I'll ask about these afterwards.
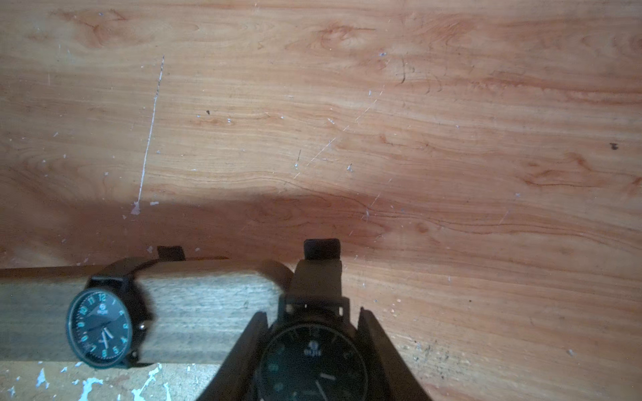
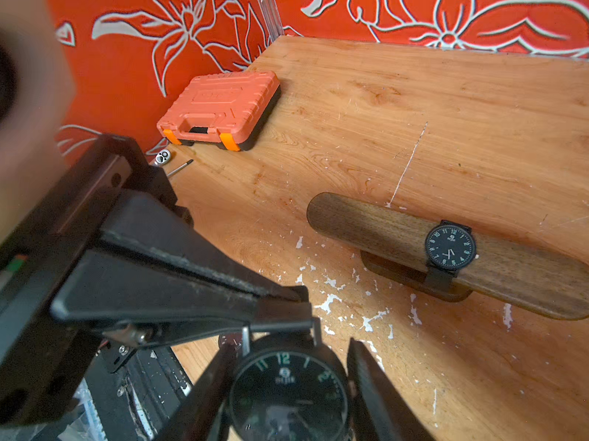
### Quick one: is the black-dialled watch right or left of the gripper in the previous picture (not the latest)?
left

